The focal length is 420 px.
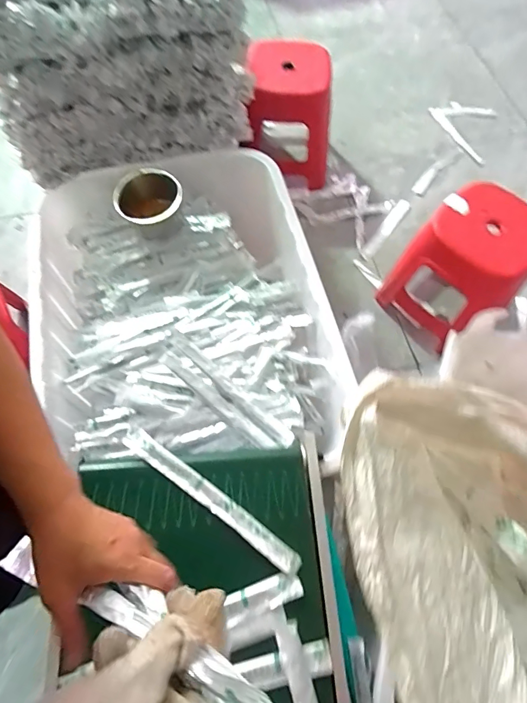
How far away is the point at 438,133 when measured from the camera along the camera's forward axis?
1.580 m

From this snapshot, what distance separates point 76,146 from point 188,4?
0.413 m

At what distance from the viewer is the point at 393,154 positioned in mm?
1452

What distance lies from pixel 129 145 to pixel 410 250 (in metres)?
0.760

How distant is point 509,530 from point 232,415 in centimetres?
45.0

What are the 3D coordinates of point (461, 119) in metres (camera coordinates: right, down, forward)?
(0.730, -0.853, 1.536)

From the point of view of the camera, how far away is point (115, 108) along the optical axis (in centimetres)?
97.2

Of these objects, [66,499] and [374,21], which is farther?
[374,21]

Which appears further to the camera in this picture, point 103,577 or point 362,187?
point 362,187

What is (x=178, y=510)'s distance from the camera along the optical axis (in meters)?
0.568

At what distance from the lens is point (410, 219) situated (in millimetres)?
1393

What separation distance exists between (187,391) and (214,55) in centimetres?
74.3

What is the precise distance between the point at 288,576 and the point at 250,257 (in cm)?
66.1

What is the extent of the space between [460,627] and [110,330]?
0.727 metres

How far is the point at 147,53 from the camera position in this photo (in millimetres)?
887

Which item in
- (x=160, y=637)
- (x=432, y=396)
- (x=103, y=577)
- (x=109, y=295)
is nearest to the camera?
(x=160, y=637)

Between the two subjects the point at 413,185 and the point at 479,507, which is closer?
the point at 479,507

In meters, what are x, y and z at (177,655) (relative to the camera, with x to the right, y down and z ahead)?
(-0.052, 0.182, 0.250)

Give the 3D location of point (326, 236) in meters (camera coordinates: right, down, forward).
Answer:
(0.207, -0.377, 1.365)

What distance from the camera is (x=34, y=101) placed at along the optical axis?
0.878 meters

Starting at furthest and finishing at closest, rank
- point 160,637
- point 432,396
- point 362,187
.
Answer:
point 362,187, point 432,396, point 160,637

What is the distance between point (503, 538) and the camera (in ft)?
1.439

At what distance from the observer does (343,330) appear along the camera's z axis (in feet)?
2.332
